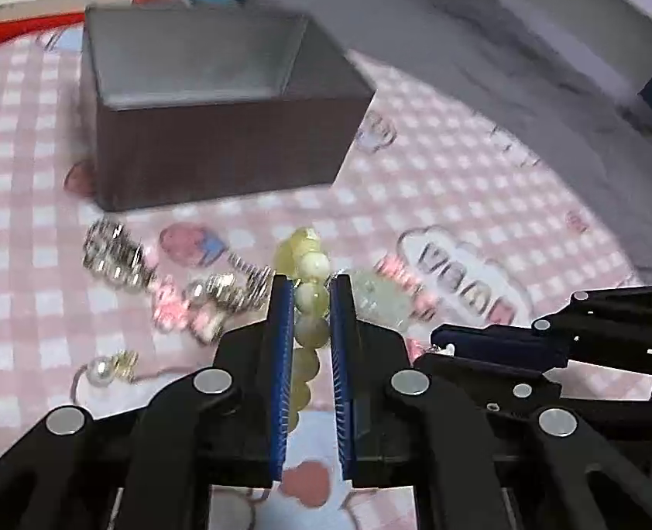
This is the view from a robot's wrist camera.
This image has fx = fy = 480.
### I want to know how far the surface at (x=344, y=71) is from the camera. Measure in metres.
0.251 metres

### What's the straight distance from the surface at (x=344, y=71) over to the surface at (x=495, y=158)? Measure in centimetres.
17.5 centimetres

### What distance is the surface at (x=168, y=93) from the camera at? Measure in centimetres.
27.7 centimetres

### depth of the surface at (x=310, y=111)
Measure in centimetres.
22.1 centimetres

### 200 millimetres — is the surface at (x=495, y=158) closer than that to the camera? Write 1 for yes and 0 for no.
0

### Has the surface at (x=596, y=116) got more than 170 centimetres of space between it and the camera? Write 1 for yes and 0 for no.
0

